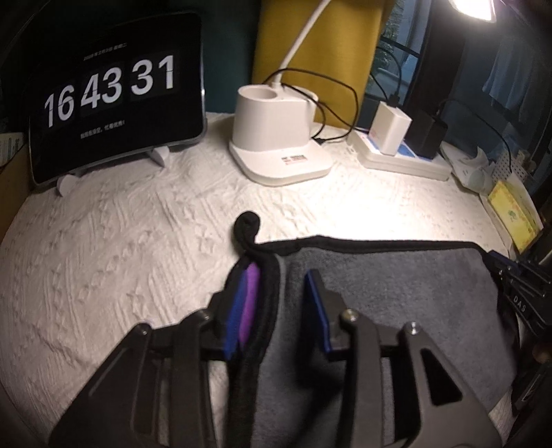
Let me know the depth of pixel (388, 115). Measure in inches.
It's 8.1 inches away.

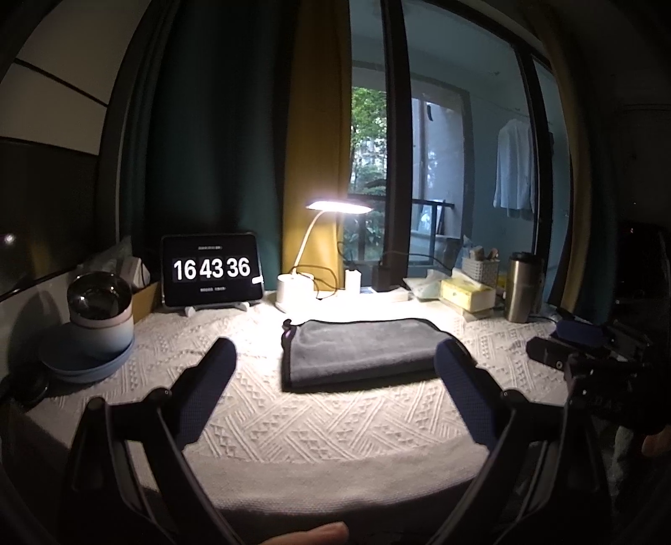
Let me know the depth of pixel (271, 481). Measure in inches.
It's 6.8 inches away.

